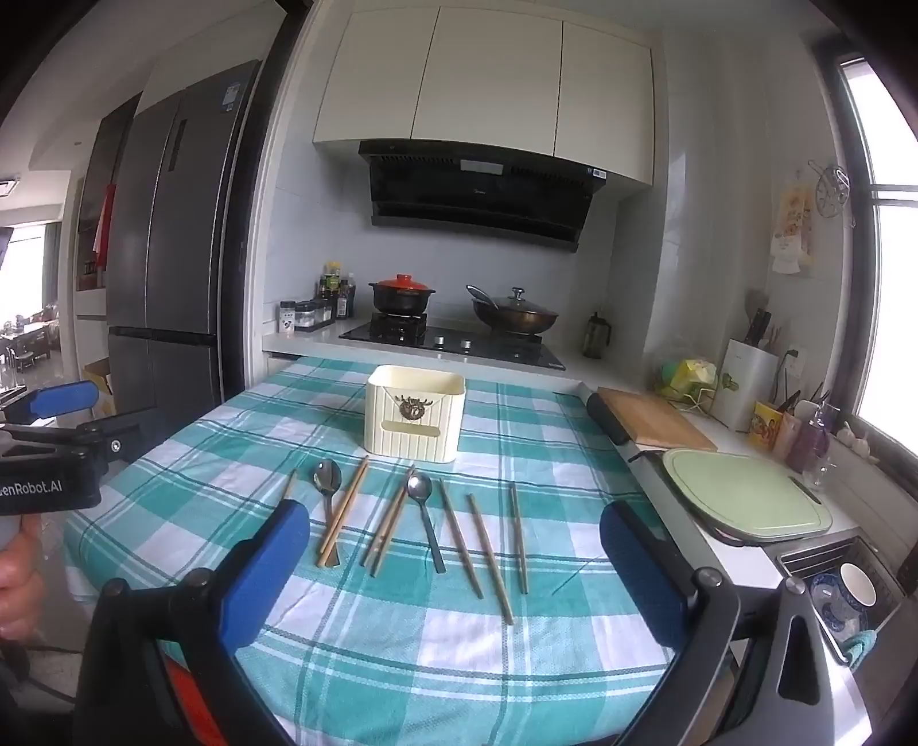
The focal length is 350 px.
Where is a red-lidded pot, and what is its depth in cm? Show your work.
Pixel: (403, 296)
Edges: (373, 294), (430, 294)
Apparent span = 430 - 373 = 57 px
True span ≈ 20.8 cm
Depth = focal length × true span / apparent span = 350 × 20.8 / 57 = 127.7 cm
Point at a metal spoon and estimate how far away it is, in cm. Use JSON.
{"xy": [419, 485], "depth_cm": 49.8}
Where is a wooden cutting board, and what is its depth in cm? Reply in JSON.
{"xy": [648, 418], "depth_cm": 71.6}
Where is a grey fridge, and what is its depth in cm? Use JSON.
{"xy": [167, 252], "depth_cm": 90.5}
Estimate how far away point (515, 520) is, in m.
0.473
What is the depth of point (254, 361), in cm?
102.3
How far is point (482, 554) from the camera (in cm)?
40.3
